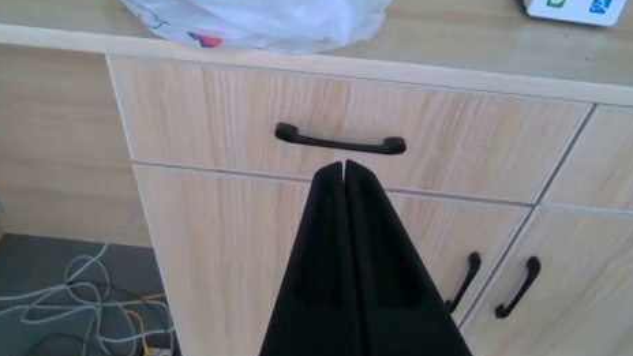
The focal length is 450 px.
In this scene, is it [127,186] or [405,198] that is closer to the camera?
[405,198]

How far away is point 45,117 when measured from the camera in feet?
3.470

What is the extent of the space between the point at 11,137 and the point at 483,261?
3.646ft

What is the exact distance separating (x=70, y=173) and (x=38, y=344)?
1.436 ft

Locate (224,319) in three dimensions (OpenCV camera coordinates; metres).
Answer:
(-0.139, 0.222, 0.696)

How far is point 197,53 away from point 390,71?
0.171 meters

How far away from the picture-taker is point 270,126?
44.9 centimetres

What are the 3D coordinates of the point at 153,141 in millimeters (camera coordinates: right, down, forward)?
(-167, -38, 472)

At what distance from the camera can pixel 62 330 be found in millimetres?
1155

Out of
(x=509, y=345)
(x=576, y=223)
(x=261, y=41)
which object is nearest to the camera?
(x=261, y=41)

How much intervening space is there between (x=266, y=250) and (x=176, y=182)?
146mm

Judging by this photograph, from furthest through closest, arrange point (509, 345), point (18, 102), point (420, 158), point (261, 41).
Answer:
point (18, 102) > point (509, 345) > point (420, 158) > point (261, 41)

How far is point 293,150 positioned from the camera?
466 mm

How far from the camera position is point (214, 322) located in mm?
705

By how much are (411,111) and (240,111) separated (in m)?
0.162

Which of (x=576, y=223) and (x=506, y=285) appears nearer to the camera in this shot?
(x=576, y=223)

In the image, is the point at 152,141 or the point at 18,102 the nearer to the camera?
the point at 152,141

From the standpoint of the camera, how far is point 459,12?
492 millimetres

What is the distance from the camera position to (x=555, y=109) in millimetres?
414

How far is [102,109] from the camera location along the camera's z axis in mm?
1029

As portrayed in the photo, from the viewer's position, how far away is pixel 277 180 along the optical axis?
1.626ft

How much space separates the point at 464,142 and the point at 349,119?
0.115 meters

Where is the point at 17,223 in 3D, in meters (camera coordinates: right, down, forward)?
(-0.870, 0.133, 1.320)
